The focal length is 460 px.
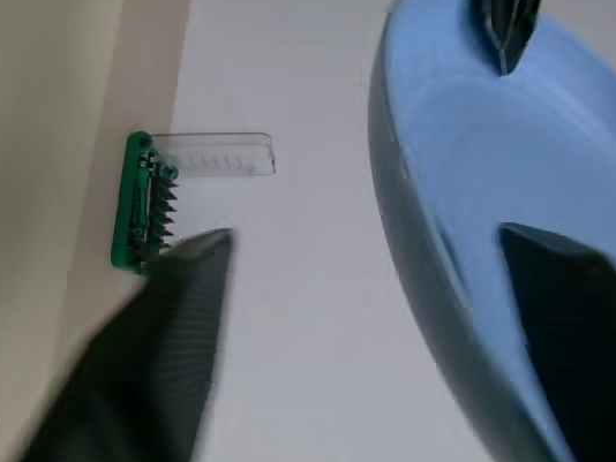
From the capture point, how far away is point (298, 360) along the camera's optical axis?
0.583m

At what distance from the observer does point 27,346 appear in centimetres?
35.0

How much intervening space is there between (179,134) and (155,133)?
32mm

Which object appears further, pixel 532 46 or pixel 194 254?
pixel 532 46

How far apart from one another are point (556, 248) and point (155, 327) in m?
0.069

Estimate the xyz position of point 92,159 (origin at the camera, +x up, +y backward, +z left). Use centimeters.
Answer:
(6.9, -43.6, 20.6)

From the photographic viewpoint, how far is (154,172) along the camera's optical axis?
53.7cm

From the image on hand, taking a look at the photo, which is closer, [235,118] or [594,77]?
[594,77]

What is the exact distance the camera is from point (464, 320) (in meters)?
0.085

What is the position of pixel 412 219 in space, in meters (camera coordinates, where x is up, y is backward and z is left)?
(0.002, -0.087, -0.020)

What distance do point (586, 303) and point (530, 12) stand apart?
134 millimetres

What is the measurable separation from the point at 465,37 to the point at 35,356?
1.237ft

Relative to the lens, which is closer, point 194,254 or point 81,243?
point 194,254

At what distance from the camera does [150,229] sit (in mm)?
536

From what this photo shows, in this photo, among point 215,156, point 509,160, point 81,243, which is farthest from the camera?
point 215,156

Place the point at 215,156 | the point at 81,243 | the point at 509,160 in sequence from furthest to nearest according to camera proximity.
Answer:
the point at 215,156 > the point at 81,243 > the point at 509,160

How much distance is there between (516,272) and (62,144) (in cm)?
39.3

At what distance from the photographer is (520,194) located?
0.505 feet

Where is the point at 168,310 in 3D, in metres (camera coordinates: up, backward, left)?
(-0.012, -0.068, 0.021)

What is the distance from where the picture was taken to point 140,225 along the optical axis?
0.510 m

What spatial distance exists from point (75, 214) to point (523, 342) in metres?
0.406

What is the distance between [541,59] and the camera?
0.187 meters

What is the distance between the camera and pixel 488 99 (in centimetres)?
16.7
